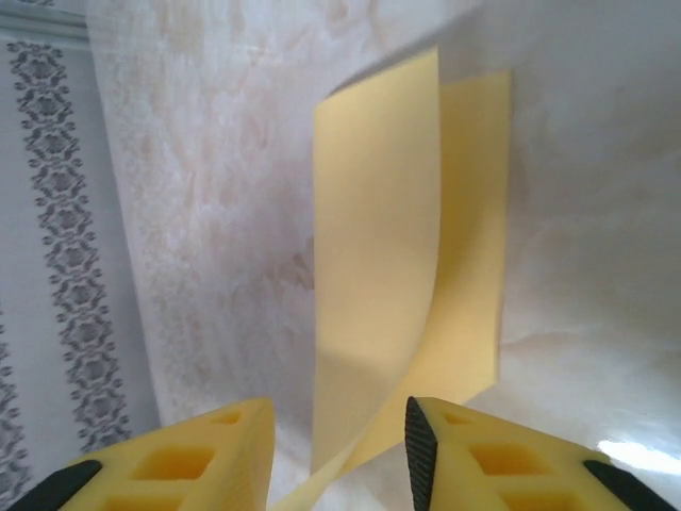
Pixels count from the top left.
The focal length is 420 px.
Relative to the jaws, the side-to-side position of the paper seen at (412, 148) is 0.9 in right.
The fingertips would draw even with the paper seen at (412, 148) after a forward move of 2.9 in.
Aiming the end effector at the paper seen at (412, 148) requires, in the camera image, a move up.
